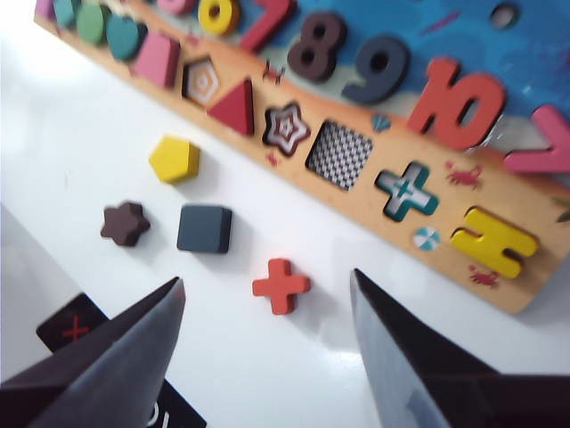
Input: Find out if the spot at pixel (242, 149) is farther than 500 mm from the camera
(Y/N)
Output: N.
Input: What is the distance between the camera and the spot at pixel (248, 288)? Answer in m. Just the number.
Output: 0.263
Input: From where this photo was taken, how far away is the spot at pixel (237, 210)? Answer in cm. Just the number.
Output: 27.1
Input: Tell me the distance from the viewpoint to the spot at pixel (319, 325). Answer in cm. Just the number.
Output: 24.5
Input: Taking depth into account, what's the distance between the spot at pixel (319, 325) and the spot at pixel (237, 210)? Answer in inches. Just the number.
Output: 3.6
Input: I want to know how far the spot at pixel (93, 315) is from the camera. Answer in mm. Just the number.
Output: 345
